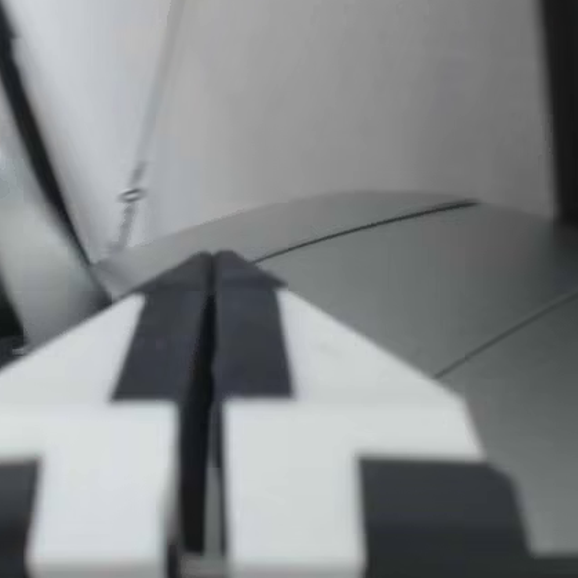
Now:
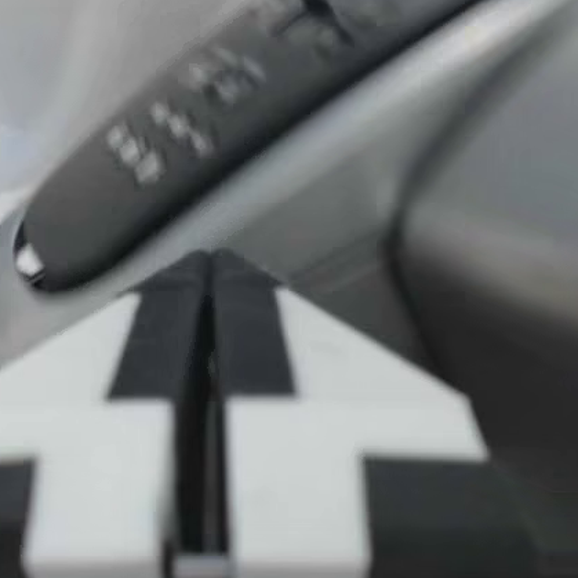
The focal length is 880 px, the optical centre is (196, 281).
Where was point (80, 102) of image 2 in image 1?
out of view
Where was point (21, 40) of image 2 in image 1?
out of view
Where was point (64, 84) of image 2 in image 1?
out of view
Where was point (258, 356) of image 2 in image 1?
on the gripper
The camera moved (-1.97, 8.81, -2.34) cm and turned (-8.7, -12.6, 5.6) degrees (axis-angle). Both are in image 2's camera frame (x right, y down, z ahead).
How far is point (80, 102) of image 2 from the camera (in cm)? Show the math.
Same point in image 1: out of view, so can't triangulate
Depth ≈ 91.8 cm
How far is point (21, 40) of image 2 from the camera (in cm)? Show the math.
Same point in image 1: out of view, so can't triangulate
Depth ≈ 87.9 cm
